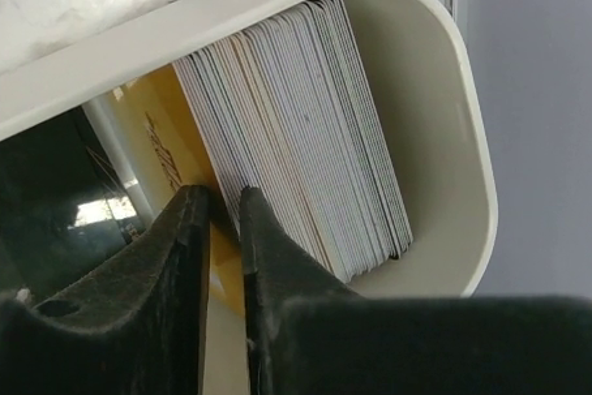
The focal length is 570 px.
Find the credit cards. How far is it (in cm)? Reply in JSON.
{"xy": [301, 136], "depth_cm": 14.9}
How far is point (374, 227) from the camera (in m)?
0.165
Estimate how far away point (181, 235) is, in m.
0.104
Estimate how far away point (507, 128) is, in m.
0.251
